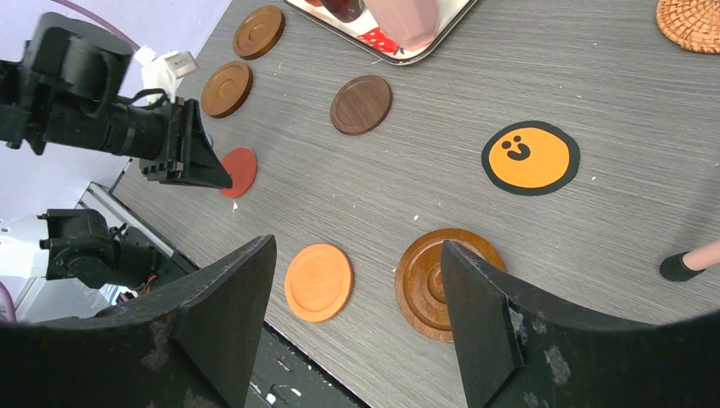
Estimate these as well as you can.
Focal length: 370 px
**Between the orange coaster at x=318, y=278 and the ringed brown coaster at x=228, y=85, what's the distance?
(A) 15.8 inches
(B) 73.5 inches
(C) 34.1 inches
(D) 158.4 inches**
(A)

**Between the black-and-orange coaster at x=531, y=153 and the glossy brown coaster at x=361, y=105, what's the distance?
(A) 8.8 inches
(B) 18.6 inches**
(A)

**Report the depth value at the orange coaster at x=318, y=278.
(A) 16.7 inches
(B) 30.3 inches**
(A)

**What's the actual width across the glossy brown coaster at x=361, y=105?
(A) 3.5 inches
(B) 1.9 inches**
(A)

**Distance of the black-and-orange coaster at x=531, y=153 from the lens?
(A) 14.6 inches
(B) 7.3 inches
(C) 10.3 inches**
(A)

